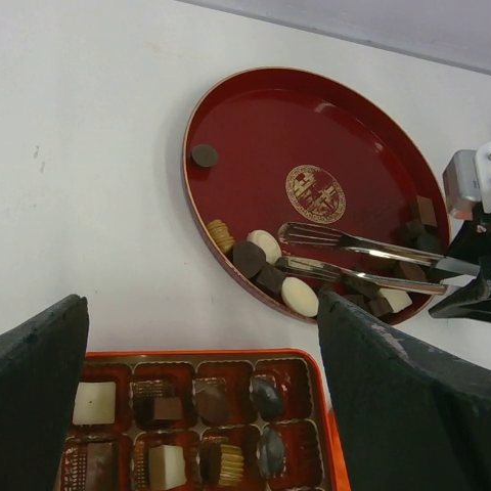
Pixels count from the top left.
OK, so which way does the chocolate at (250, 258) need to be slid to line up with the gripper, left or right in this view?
left

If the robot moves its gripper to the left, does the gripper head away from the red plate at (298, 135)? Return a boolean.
true

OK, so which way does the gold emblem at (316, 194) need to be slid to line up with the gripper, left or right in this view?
left

